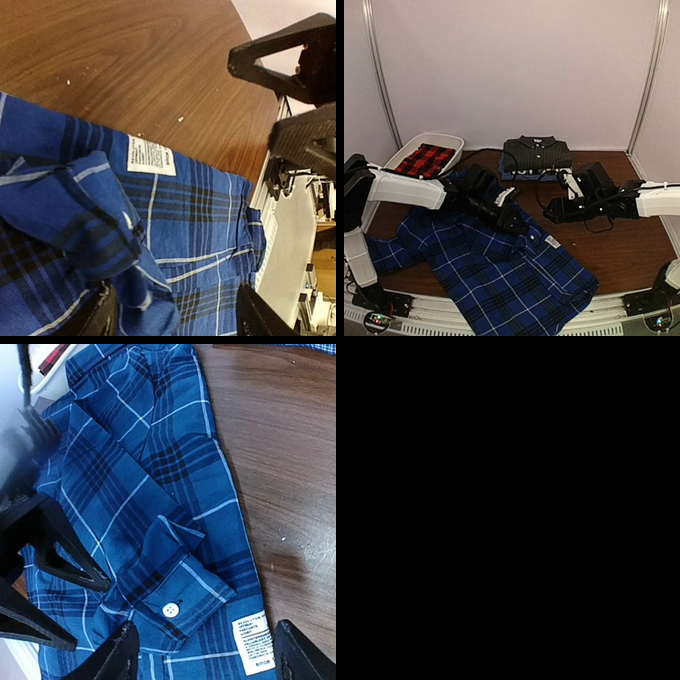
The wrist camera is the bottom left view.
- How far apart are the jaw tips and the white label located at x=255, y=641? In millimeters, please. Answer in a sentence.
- The white label located at x=255, y=641 sits 103 millimeters from the gripper's fingertips.
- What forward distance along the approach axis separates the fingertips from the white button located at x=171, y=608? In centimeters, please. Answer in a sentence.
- In the pointing direction, the distance still to close between the jaws and the white button located at x=171, y=608 is 7.1 centimeters.
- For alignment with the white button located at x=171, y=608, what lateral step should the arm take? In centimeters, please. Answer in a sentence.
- The left/right displacement of the white button located at x=171, y=608 relative to the tool tip is 2.6 centimeters left.
